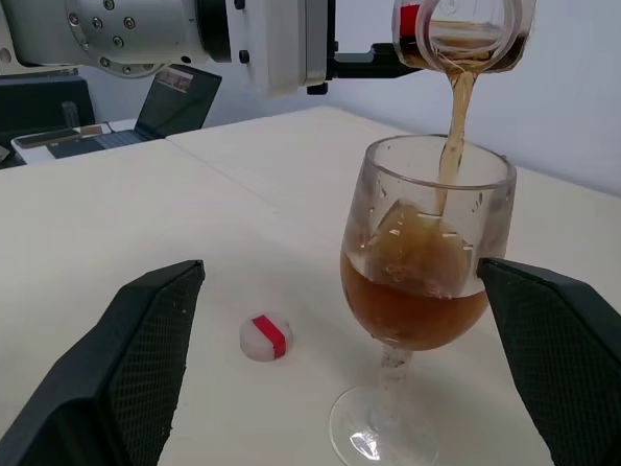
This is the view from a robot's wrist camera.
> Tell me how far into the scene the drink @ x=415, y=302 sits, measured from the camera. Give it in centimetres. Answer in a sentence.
The range from the camera to the drink @ x=415, y=302 is 18.0 cm.
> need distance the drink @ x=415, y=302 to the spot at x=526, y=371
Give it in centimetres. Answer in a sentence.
The spot at x=526, y=371 lies at a distance from the drink @ x=415, y=302 of about 9.6 cm.
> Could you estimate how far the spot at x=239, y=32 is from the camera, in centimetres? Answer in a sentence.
In camera coordinates, the spot at x=239, y=32 has a depth of 17.6 cm.
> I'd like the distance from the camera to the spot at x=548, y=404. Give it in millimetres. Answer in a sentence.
The spot at x=548, y=404 appears at a camera distance of 76 mm.
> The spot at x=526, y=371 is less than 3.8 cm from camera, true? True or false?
False
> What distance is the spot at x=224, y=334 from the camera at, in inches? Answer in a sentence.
Relative to the camera, the spot at x=224, y=334 sits at a depth of 12.4 in.
